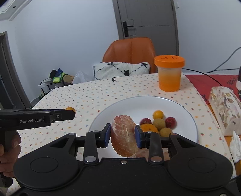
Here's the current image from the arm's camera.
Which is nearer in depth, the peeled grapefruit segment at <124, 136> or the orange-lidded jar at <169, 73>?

That's the peeled grapefruit segment.

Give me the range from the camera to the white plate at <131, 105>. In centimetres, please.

27.9 centimetres from the camera.

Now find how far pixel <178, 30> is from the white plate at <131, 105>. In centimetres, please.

roughly 165.7 centimetres

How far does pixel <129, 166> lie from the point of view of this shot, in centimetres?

It's 5.2 centimetres away.

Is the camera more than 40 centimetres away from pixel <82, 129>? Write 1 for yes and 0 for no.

0

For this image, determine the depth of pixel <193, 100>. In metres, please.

Close to 0.286 metres.

